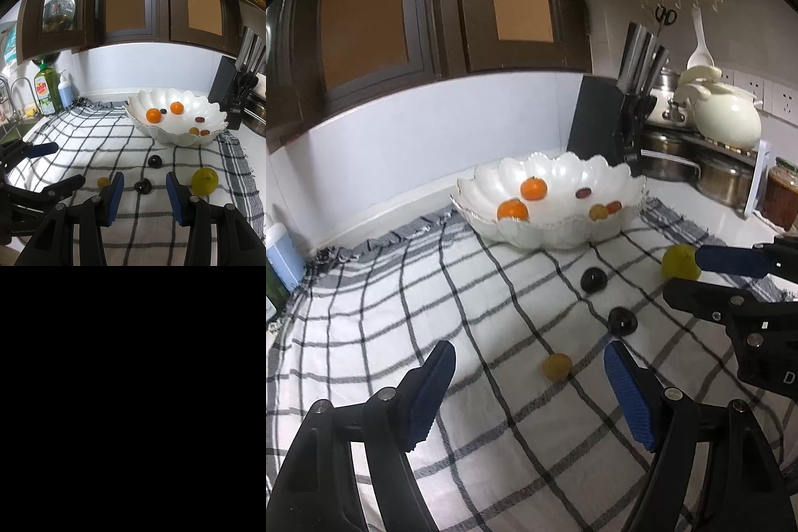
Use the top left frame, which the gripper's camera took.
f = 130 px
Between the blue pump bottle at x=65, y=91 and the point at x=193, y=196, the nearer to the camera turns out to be the point at x=193, y=196.
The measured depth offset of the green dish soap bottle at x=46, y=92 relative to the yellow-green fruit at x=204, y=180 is 26.5 cm.
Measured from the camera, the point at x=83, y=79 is 49.7 cm away.
